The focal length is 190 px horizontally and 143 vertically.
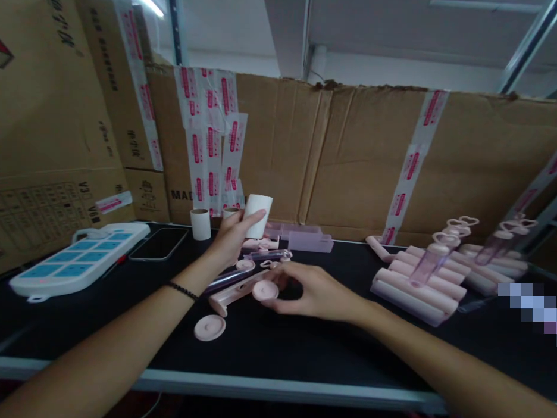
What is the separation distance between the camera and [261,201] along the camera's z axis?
0.35 metres

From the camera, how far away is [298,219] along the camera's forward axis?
562 millimetres

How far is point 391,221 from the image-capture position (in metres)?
0.55

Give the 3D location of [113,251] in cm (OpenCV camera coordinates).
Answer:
(-32.8, 11.3, 39.7)

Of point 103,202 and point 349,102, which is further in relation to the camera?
point 103,202

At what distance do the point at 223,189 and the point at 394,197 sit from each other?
46.4 cm

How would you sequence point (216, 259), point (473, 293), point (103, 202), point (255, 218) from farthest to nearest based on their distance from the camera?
point (103, 202)
point (473, 293)
point (255, 218)
point (216, 259)

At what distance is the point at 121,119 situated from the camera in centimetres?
46.2

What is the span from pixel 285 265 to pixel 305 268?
0.106ft

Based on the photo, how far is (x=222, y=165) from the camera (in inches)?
19.55

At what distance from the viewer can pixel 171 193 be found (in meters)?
0.55

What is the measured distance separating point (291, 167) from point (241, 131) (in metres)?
0.16

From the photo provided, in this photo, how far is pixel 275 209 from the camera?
1.804 feet

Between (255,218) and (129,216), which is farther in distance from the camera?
(129,216)

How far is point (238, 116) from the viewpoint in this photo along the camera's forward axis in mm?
438

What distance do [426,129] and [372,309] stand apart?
502mm

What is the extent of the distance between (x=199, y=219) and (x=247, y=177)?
18.7 cm

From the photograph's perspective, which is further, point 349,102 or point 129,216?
point 129,216

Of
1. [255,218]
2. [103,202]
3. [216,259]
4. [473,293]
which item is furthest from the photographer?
[103,202]

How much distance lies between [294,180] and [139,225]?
0.43 meters

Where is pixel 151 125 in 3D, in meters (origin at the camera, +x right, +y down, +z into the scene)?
(-0.287, -0.250, 0.453)

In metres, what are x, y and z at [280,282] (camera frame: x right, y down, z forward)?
(0.003, 0.159, 0.312)

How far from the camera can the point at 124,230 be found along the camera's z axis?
481mm
